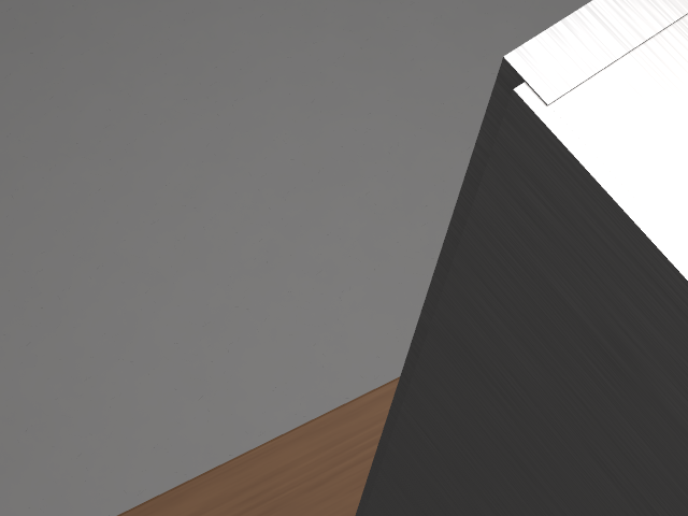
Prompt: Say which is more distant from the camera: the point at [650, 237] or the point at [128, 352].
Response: The point at [128, 352]

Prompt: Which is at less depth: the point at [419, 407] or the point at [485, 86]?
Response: The point at [419, 407]

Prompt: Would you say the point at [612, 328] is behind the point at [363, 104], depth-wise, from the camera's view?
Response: No

